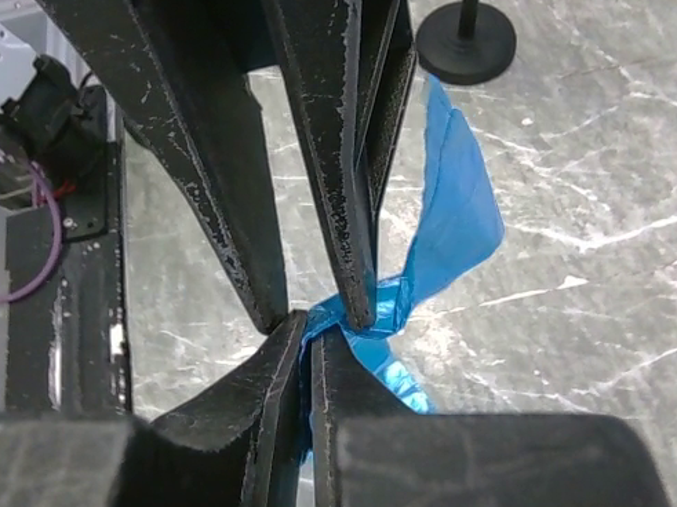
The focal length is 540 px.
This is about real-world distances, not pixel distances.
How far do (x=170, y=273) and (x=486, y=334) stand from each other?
311 mm

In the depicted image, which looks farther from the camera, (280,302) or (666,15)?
(666,15)

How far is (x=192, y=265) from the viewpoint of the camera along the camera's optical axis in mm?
545

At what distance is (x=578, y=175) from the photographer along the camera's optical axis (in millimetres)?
534

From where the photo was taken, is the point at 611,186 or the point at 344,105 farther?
the point at 611,186

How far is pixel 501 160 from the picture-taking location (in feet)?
1.80

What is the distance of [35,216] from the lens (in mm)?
582

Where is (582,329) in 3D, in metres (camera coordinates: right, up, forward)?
(0.214, -0.067, 0.477)

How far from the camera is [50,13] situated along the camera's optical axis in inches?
3.88

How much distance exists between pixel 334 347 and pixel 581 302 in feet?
1.41

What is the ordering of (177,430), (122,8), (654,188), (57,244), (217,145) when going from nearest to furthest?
(177,430), (122,8), (217,145), (654,188), (57,244)

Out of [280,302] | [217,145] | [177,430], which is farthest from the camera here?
[280,302]

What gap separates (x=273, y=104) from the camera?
0.61 metres

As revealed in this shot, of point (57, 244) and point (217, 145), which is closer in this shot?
point (217, 145)

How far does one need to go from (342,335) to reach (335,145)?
0.147 feet

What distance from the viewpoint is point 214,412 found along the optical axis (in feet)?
0.26

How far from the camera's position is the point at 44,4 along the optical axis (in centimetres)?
9.7

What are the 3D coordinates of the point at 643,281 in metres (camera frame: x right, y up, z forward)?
(0.273, -0.025, 0.487)

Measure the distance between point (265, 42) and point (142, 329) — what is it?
1.420ft

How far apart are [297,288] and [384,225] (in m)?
0.11

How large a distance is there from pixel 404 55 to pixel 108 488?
136 mm

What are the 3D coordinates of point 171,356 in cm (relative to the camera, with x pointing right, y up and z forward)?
(-15.8, -9.7, 51.0)

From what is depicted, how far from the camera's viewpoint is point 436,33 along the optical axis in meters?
0.60
